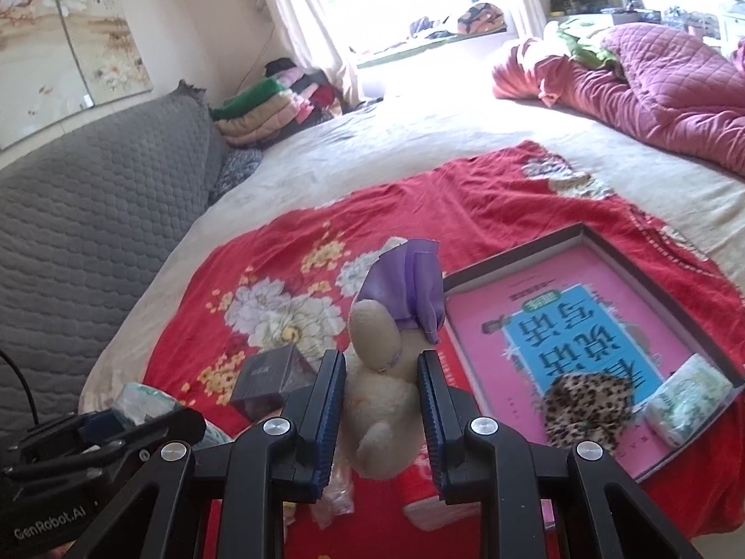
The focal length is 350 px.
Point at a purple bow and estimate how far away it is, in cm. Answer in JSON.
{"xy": [405, 277], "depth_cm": 12.5}
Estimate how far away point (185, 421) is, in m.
0.13
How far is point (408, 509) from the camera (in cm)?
17.8
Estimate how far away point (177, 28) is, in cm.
180.4
